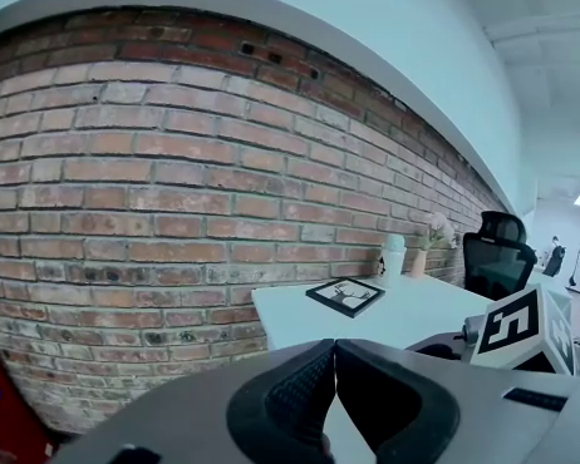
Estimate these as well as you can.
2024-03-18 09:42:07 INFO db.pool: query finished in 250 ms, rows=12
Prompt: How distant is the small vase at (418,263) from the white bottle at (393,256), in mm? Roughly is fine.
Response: Straight line: 230 millimetres.

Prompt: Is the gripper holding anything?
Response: No, nothing can be seen held between its dark fingers.

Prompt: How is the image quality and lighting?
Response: The scene is brightly lit with a cool tint, and the wide-angle view looks curved and a little soft.

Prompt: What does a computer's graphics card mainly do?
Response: It works out and draws the images that are shown on the screen.

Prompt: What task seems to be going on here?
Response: The gripper may be heading towards the things on the table, but the exact task isn't clear from this one photo.

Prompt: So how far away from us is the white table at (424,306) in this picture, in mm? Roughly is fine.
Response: About 432 millimetres from the camera.

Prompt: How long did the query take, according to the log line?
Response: 250 ms

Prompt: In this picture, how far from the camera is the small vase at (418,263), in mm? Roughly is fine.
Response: Roughly 669 millimetres.

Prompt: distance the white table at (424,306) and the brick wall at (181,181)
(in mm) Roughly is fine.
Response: They're about 708 millimetres apart.

